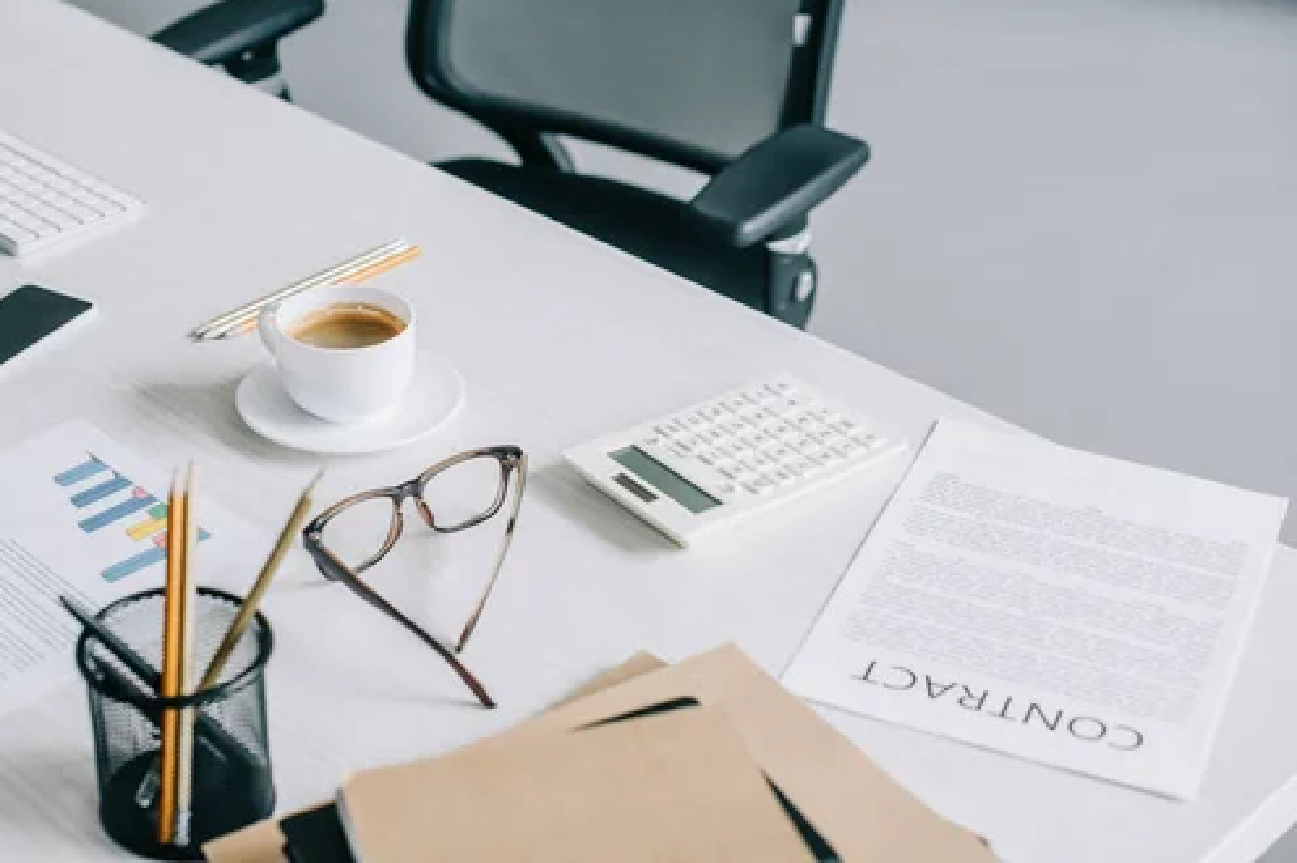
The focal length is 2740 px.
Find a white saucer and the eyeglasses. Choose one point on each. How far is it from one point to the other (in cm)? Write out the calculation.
White saucer: pixel (351, 438), depth: about 160.5 cm
Eyeglasses: pixel (443, 513), depth: about 155.6 cm
Difference across the image: about 6.9 cm
Depth difference = 160.5 - 155.6 = 4.9 cm
Distance = sqrt(difference across the image^2 + depth difference^2) = sqrt(6.9^2 + 4.9^2) = 8.5 cm
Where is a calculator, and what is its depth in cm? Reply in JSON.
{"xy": [733, 456], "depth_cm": 158.8}
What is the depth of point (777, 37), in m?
2.12
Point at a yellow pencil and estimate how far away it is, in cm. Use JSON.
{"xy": [186, 657], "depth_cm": 131.2}
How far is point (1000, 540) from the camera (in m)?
1.54
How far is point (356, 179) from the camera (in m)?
1.93
